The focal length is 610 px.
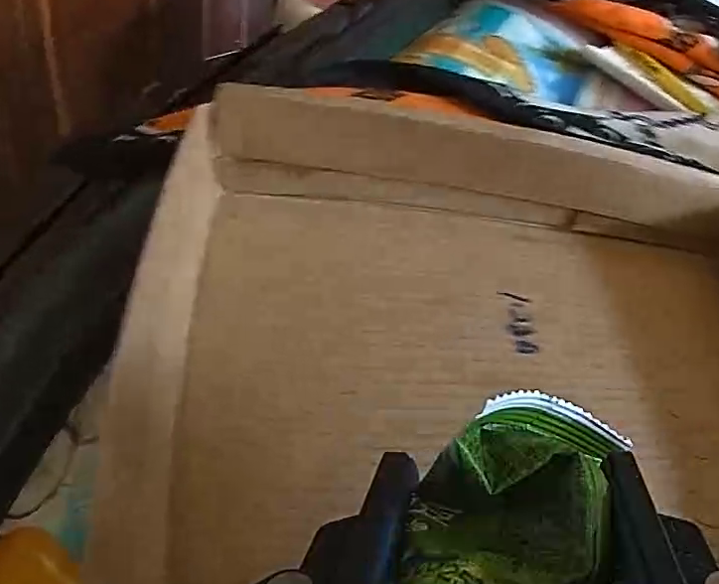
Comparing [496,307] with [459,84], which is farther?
[459,84]

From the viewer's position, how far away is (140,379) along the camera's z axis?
0.139 meters

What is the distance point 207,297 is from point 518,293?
97mm

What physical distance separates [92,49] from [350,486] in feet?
3.549

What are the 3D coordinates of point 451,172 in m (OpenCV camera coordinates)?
(0.030, -0.040, 0.198)

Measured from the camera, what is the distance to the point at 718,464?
0.529 ft

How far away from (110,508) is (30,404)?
61 millimetres

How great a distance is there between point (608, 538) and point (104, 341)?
0.151m

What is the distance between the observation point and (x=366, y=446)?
15.6 centimetres

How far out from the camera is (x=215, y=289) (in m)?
0.179

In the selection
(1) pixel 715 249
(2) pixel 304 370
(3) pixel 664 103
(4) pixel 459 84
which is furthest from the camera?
(3) pixel 664 103

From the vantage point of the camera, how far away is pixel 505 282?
0.634 feet

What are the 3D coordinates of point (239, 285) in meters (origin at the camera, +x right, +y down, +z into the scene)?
(-0.036, -0.002, 0.181)

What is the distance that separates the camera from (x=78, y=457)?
15.6cm

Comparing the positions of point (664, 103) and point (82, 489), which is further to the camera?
point (664, 103)

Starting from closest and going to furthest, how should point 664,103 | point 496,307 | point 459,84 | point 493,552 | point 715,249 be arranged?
point 493,552 → point 496,307 → point 715,249 → point 459,84 → point 664,103

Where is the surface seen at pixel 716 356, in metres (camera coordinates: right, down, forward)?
(0.124, 0.023, 0.188)

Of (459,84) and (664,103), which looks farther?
(664,103)

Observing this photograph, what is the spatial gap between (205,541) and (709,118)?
29.5 centimetres

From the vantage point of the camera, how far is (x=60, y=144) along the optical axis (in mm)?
1001

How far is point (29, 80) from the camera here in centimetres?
86.1

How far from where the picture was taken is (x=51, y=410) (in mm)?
161
